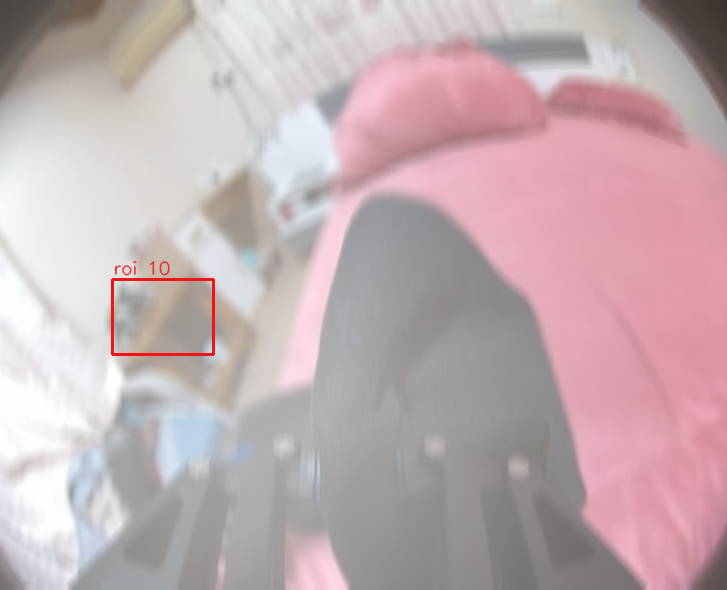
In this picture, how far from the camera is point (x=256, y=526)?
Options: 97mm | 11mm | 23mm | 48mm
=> 48mm
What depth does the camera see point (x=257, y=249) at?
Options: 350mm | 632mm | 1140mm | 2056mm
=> 2056mm
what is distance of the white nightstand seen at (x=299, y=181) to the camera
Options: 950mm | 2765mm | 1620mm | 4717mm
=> 1620mm
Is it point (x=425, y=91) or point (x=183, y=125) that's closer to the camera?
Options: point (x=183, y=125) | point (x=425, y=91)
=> point (x=425, y=91)
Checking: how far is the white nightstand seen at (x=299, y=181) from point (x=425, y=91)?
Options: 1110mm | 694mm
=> 1110mm
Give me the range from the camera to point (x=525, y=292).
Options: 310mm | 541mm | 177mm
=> 310mm
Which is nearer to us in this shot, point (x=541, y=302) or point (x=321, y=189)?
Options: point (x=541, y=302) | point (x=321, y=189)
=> point (x=541, y=302)
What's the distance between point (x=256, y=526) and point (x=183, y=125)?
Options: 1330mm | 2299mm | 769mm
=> 2299mm
